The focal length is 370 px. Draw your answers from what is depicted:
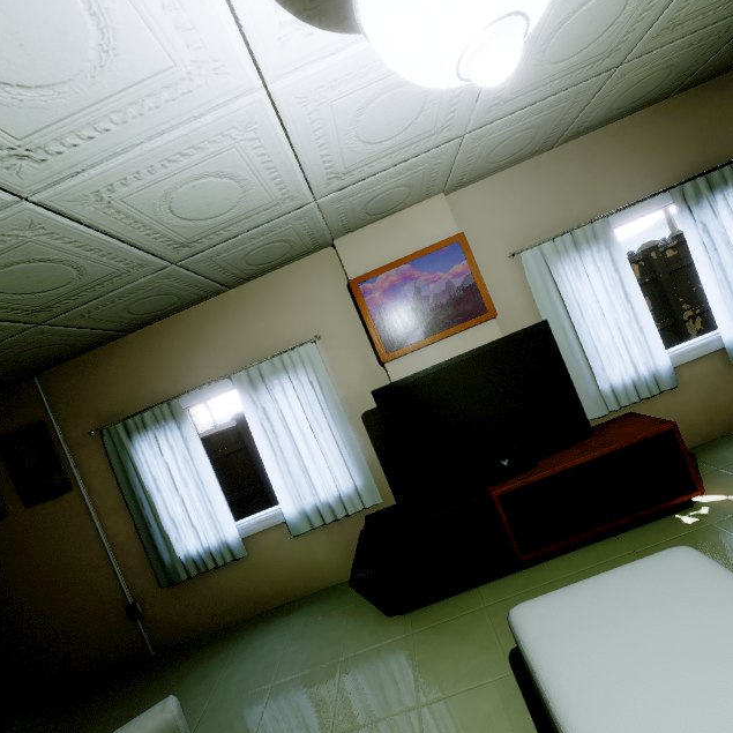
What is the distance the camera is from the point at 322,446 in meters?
3.24

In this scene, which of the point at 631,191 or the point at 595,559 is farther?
the point at 631,191

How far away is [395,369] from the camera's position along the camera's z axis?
3.14 metres

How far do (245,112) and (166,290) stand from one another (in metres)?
1.72

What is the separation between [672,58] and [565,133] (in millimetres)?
682

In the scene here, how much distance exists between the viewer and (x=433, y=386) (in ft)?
8.59

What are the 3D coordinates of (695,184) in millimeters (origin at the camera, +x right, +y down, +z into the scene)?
(2704, -1500, 3036)

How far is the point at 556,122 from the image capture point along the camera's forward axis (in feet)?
8.71

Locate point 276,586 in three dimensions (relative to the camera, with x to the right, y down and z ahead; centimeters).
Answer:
(-82, 200, 336)

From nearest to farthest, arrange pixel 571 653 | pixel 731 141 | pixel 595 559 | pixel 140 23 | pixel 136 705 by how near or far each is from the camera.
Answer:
pixel 140 23 → pixel 571 653 → pixel 595 559 → pixel 136 705 → pixel 731 141

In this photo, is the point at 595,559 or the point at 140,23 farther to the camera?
the point at 595,559

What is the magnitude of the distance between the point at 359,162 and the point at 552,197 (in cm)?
195

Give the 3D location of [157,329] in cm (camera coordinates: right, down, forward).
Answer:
(-189, -34, 334)

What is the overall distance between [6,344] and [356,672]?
3164 millimetres

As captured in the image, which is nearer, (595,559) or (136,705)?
(595,559)

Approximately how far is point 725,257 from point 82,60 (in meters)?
4.27

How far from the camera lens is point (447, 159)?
2517mm

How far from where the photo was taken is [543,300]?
3.13 meters

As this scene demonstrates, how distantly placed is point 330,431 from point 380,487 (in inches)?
26.6

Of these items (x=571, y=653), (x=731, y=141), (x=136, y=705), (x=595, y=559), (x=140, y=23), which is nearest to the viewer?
(x=140, y=23)

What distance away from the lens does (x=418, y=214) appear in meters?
3.09

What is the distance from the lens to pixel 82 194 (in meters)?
1.48

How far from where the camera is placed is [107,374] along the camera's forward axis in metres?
3.37
